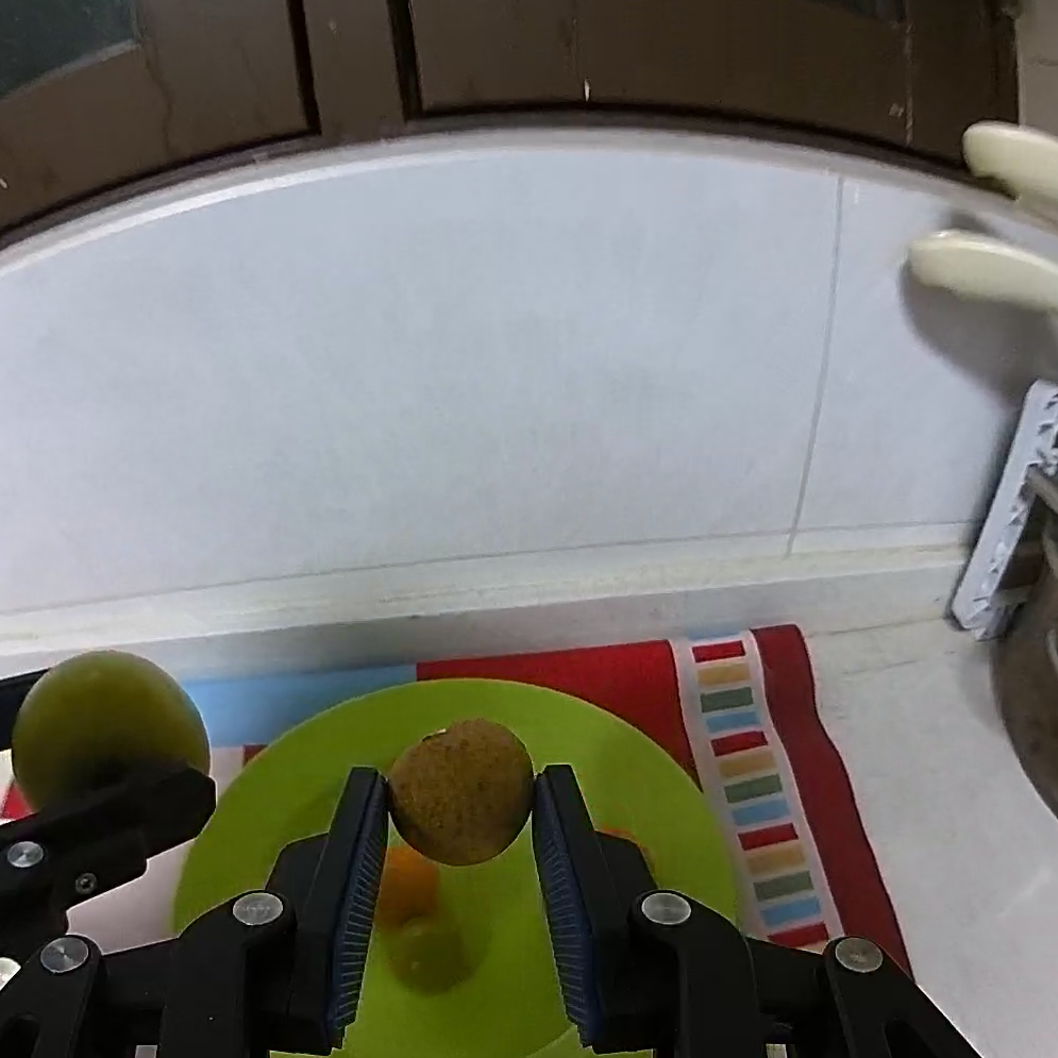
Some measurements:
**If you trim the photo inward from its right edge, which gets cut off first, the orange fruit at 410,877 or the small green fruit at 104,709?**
The orange fruit

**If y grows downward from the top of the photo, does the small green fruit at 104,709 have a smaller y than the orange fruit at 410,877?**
Yes

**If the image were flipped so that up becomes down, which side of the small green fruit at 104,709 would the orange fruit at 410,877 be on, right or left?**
Right

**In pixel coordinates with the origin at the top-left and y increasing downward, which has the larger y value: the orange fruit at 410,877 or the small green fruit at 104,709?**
The orange fruit

